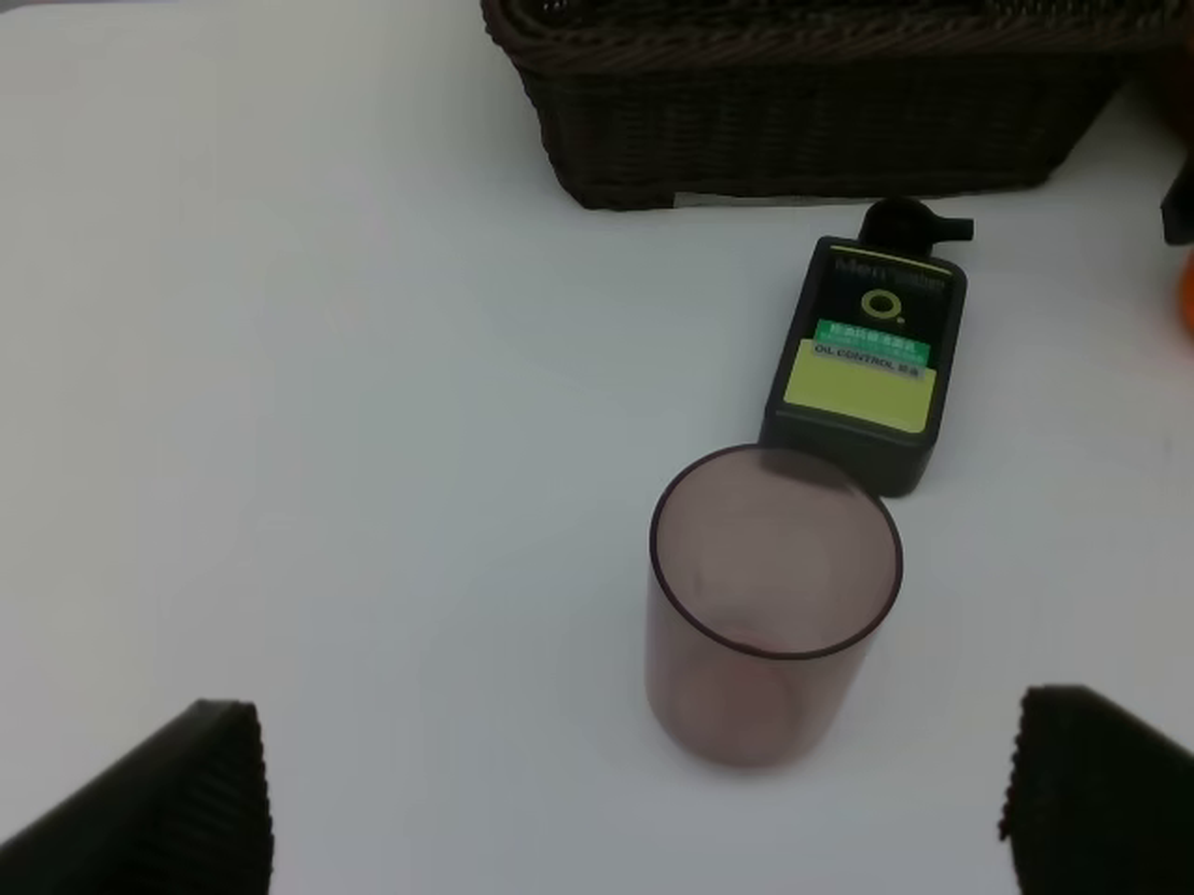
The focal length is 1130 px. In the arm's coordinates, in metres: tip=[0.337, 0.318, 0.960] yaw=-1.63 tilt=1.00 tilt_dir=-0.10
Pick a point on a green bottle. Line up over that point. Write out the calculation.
Green bottle: at (868, 364)
Spot straight below the gripper: below the image
Gap right in the image ≈ 0.112 m
Gap up in the image ≈ 0.227 m
Image right, in the arm's axes = (cos(yaw), sin(yaw)) = (cos(-1.63), sin(-1.63)) = (-0.059, -0.998)
Image up, in the arm's axes = (-sin(yaw), cos(yaw)) = (0.998, -0.059)
Move = gap right · image right + gap up · image up = 0.112 · (-0.059, -0.998) + 0.227 · (0.998, -0.059) = (0.220, -0.125) m
New position = tip + move = (0.337, 0.318) + (0.220, -0.125) = (0.557, 0.193) m
Distance to move = √(0.220² + (-0.125)²) = 0.253 m
Lined up before moving (within 0.02 m)? 0.253 ≥ 0.02, so no
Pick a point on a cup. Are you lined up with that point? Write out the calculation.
Cup: at (777, 606)
Spot straight below the gripper: below the image
Gap right in the image ≈ 0.068 m
Gap up in the image ≈ 0.127 m
Image right, in the arm's axes = (cos(yaw), sin(yaw)) = (cos(-1.63), sin(-1.63)) = (-0.059, -0.998)
Image up, in the arm's axes = (-sin(yaw), cos(yaw)) = (0.998, -0.059)
Move = gap right · image right + gap up · image up = 0.068 · (-0.059, -0.998) + 0.127 · (0.998, -0.059) = (0.123, -0.075) m
New position = tip + move = (0.337, 0.318) + (0.123, -0.075) = (0.460, 0.243) m
Distance to move = √(0.123² + (-0.075)²) = 0.144 m
Lined up (within 0.02 m)? 0.144 ≥ 0.02, so no
